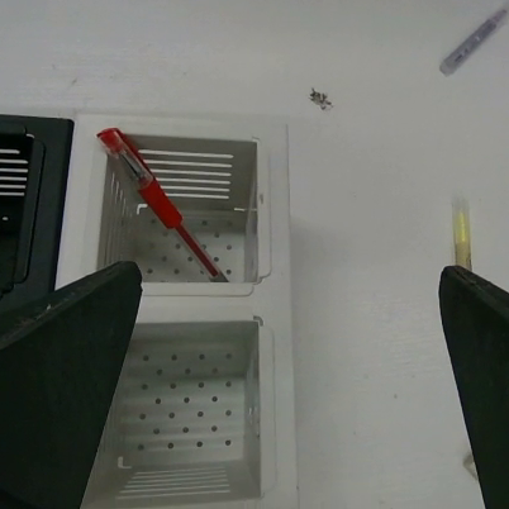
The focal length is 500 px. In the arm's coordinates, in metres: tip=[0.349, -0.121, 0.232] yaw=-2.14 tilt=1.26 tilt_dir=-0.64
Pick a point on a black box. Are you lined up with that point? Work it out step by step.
Black box: pixel (44, 209)
Spot straight below the gripper: (253, 319)
Offset right in the image ≈ -0.098 m
Offset up in the image ≈ 0.046 m
Image right, in the arm's axes = (cos(yaw), sin(yaw)) = (cos(-2.14), sin(-2.14)) = (-0.539, -0.842)
Image up, in the arm's axes = (-sin(yaw), cos(yaw)) = (0.842, -0.539)
Move = offset right * image right + offset up * image up = -0.098 * (-0.539, -0.842) + 0.046 * (0.842, -0.539) = (0.092, 0.058) m
Target = tip + move = (0.349, -0.121) + (0.092, 0.058) = (0.441, -0.063) m
Distance to move = sqrt(0.092^2 + 0.058^2) = 0.109 m
Lined up (within 0.02 m)? 0.109 >= 0.02, so no
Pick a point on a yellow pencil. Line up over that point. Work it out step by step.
Yellow pencil: pixel (462, 237)
Spot straight below the gripper: (253, 319)
Offset right in the image ≈ 0.183 m
Offset up in the image ≈ 0.094 m
Image right, in the arm's axes = (cos(yaw), sin(yaw)) = (cos(-2.14), sin(-2.14)) = (-0.539, -0.842)
Image up, in the arm's axes = (-sin(yaw), cos(yaw)) = (0.842, -0.539)
Move = offset right * image right + offset up * image up = 0.183 * (-0.539, -0.842) + 0.094 * (0.842, -0.539) = (-0.019, -0.205) m
Target = tip + move = (0.349, -0.121) + (-0.019, -0.205) = (0.330, -0.326) m
Distance to move = sqrt((-0.019)^2 + (-0.205)^2) = 0.206 m
Lined up already (within 0.02 m)? 0.206 >= 0.02, so no
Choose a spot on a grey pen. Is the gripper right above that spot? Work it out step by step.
Grey pen: pixel (475, 38)
Spot straight below the gripper: (253, 319)
Offset right in the image ≈ 0.210 m
Offset up in the image ≈ 0.288 m
Image right, in the arm's axes = (cos(yaw), sin(yaw)) = (cos(-2.14), sin(-2.14)) = (-0.539, -0.842)
Image up, in the arm's axes = (-sin(yaw), cos(yaw)) = (0.842, -0.539)
Move = offset right * image right + offset up * image up = 0.210 * (-0.539, -0.842) + 0.288 * (0.842, -0.539) = (0.129, -0.332) m
Target = tip + move = (0.349, -0.121) + (0.129, -0.332) = (0.478, -0.453) m
Distance to move = sqrt(0.129^2 + (-0.332)^2) = 0.356 m
Lined up (within 0.02 m)? 0.356 >= 0.02, so no
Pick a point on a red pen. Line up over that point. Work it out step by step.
Red pen: pixel (158, 207)
Spot straight below the gripper: (253, 319)
Offset right in the image ≈ -0.050 m
Offset up in the image ≈ 0.060 m
Image right, in the arm's axes = (cos(yaw), sin(yaw)) = (cos(-2.14), sin(-2.14)) = (-0.539, -0.842)
Image up, in the arm's axes = (-sin(yaw), cos(yaw)) = (0.842, -0.539)
Move = offset right * image right + offset up * image up = -0.050 * (-0.539, -0.842) + 0.060 * (0.842, -0.539) = (0.077, 0.010) m
Target = tip + move = (0.349, -0.121) + (0.077, 0.010) = (0.426, -0.111) m
Distance to move = sqrt(0.077^2 + 0.010^2) = 0.078 m
Lined up already (within 0.02 m)? 0.078 >= 0.02, so no
